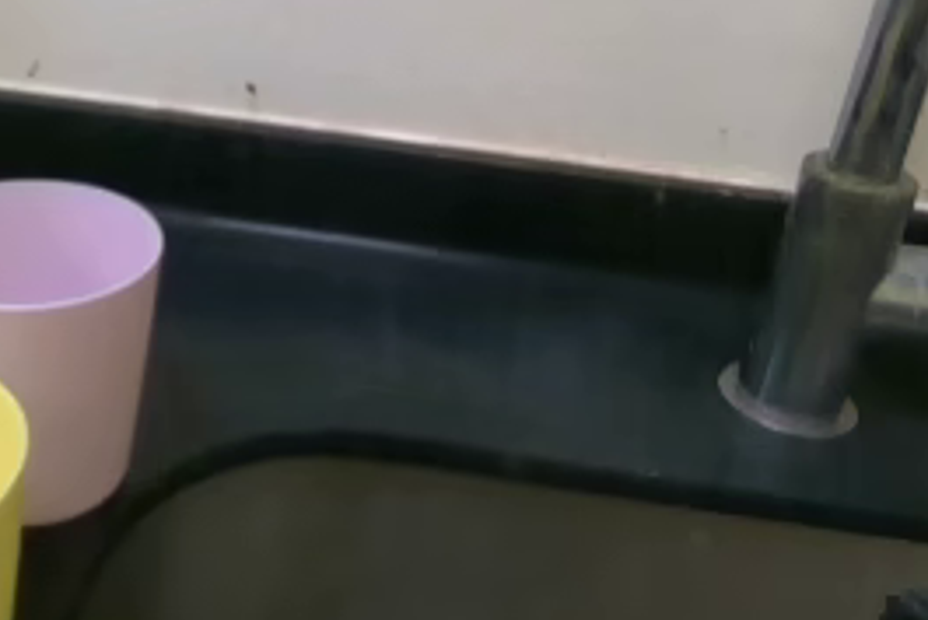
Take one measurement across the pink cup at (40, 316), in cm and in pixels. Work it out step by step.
Real size ~ 10.1 cm
Endpoints: (4, 180), (91, 505)
Size in the image = sqrt((91 - 4)**2 + (505 - 180)**2) = 336 px
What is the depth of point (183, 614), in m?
0.314
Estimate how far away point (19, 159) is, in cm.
51.9
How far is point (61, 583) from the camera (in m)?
0.319
